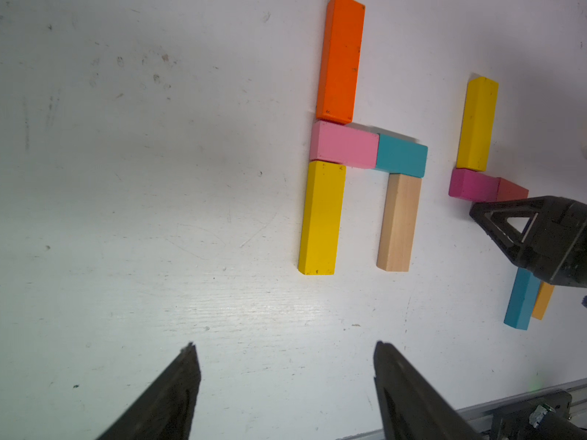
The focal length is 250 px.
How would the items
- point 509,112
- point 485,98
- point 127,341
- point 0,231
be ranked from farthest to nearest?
1. point 509,112
2. point 485,98
3. point 127,341
4. point 0,231

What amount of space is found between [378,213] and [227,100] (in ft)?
0.541

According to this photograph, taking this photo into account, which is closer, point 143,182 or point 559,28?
point 143,182

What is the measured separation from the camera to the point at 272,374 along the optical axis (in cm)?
22.2

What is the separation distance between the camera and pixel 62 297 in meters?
0.160

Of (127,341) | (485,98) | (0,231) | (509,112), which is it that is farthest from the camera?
(509,112)

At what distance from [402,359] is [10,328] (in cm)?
22.5

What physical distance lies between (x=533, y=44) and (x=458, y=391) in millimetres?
413

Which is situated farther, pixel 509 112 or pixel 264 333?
pixel 509 112

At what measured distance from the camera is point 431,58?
0.243 m

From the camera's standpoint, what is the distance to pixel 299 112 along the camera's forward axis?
0.661ft

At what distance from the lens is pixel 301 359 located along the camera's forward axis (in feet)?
0.758

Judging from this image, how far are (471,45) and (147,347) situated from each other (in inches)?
15.86

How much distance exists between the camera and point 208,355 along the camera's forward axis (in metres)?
0.200

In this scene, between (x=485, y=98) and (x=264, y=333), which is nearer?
(x=264, y=333)

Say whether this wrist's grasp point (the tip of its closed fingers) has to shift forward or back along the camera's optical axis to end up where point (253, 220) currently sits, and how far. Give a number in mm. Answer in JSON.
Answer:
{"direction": "forward", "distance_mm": 103}

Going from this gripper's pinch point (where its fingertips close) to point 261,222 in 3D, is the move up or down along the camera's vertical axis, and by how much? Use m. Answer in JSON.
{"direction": "up", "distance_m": 0.047}

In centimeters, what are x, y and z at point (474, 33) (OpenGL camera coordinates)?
(19.2, 18.5, -26.0)

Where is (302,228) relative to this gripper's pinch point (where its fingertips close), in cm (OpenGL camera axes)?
(0.8, 4.2, -11.5)

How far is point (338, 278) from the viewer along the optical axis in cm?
23.5

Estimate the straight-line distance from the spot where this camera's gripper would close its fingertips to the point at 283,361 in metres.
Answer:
0.147

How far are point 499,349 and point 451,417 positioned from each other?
0.393m

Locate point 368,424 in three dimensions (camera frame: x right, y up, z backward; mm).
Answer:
(82, -209, -273)

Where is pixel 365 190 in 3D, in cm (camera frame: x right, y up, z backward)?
(6.8, 2.7, -23.4)

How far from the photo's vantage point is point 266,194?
20.0 cm

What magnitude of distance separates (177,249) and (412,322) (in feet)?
0.834

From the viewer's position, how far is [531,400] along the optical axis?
1.238ft
